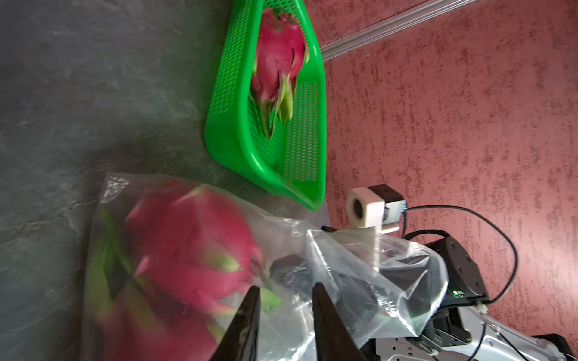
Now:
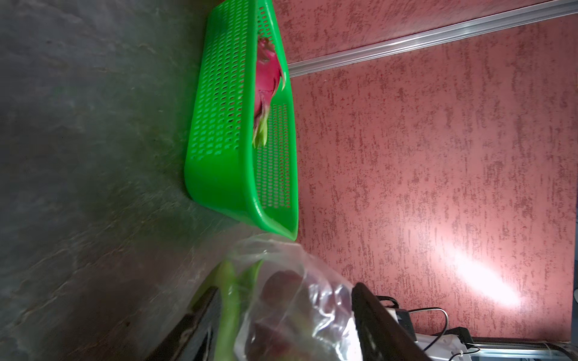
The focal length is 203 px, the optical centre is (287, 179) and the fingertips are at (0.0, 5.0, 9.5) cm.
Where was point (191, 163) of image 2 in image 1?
[208, 125]
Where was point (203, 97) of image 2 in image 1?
[220, 69]
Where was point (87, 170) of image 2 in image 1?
[120, 117]
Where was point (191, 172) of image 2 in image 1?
[207, 133]
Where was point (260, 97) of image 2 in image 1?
[277, 66]
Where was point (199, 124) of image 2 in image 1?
[215, 92]
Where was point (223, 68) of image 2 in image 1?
[235, 40]
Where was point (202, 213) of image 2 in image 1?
[223, 174]
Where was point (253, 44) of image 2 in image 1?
[256, 9]
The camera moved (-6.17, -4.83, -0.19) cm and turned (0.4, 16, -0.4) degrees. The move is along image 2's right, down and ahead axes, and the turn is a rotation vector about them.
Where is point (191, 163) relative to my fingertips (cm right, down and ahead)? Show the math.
In image 1: (208, 125)
Lens distortion: small
With the camera's turn undone = (208, 125) rotated by (-0.4, -16, 0.4) degrees = (133, 117)
Parallax in x = 133 − 191 = -58 px
Pixels from centre = 133 − 287 = -154 px
Depth = (focal length × move right − pixels from centre × move ahead) / parallax = (203 × (-6.17) − (-154) × (-0.19)) / (-58) = (-1252.51 − 29.26) / (-58) = -1281.77 / (-58) = 22.1 cm
Right of the camera ≈ -10.4 cm
Down from the camera ≈ -1.6 cm
Offset = (right, down, depth) − fingertips = (-10.4, -1.6, 22.1) − (0.0, 5.0, 9.5) = (-10.4, -6.6, 12.6) cm
Would closing now pinch that exact spot? no
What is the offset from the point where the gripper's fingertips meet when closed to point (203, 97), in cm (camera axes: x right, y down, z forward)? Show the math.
In image 1: (220, 69)
Lens distortion: small
With the camera's turn undone = (220, 69) rotated by (-0.4, -16, 0.4) degrees = (150, 54)
Parallax in x = 150 − 203 = -53 px
Pixels from centre = 150 − 287 = -137 px
Depth = (focal length × move right − pixels from centre × move ahead) / parallax = (203 × (-6.17) − (-137) × (-0.19)) / (-53) = (-1252.51 − 26.03) / (-53) = -1278.54 / (-53) = 24.1 cm
Right of the camera ≈ -10.0 cm
Down from the camera ≈ -9.1 cm
Offset = (right, down, depth) − fingertips = (-10.0, -9.1, 24.1) − (0.0, 5.0, 9.5) = (-10.0, -14.1, 14.6) cm
Would closing now pinch that exact spot? no
